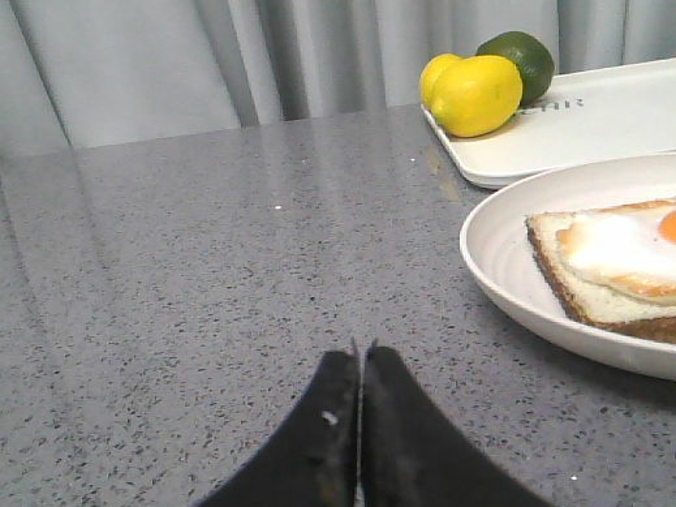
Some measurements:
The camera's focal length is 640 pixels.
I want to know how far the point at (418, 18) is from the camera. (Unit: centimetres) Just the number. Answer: 66.3
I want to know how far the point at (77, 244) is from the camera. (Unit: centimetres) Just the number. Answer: 45.1
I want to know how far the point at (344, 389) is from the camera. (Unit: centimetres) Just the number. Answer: 10.4
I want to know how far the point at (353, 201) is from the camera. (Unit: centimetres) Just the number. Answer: 44.1
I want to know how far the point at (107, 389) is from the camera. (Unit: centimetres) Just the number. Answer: 28.0
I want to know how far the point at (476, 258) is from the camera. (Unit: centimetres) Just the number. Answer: 29.0
